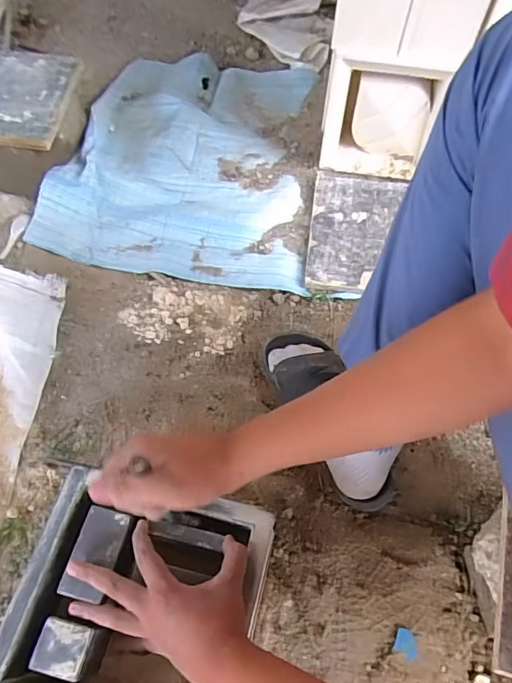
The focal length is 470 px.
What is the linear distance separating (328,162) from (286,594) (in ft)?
2.524

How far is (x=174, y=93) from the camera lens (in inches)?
41.20

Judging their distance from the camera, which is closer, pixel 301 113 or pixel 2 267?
pixel 2 267

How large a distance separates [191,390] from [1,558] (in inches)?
13.32

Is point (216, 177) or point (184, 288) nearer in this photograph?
point (184, 288)

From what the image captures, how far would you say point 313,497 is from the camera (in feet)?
2.045

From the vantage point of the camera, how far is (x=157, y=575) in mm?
430

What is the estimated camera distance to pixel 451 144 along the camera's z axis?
47.1cm

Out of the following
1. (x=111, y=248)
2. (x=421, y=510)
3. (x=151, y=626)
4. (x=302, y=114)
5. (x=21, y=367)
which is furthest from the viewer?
(x=302, y=114)

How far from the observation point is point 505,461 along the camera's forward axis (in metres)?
0.442

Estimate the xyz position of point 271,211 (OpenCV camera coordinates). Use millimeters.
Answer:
(29, -232, 899)

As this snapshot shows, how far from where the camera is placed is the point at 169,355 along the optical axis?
75.4 cm

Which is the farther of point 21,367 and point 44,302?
point 44,302

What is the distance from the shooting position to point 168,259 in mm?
847

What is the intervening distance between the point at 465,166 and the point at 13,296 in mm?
648

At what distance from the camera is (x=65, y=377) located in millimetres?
727

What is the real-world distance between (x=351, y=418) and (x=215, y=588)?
0.703ft

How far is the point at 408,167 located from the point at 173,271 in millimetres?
490

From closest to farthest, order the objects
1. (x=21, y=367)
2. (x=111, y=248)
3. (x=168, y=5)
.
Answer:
(x=21, y=367)
(x=111, y=248)
(x=168, y=5)

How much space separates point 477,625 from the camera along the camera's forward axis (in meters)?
0.525

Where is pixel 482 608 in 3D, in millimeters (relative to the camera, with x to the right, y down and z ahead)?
(275, 324, 526)

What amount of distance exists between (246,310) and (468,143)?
0.423 m

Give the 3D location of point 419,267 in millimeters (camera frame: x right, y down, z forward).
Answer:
(171, -74, 502)
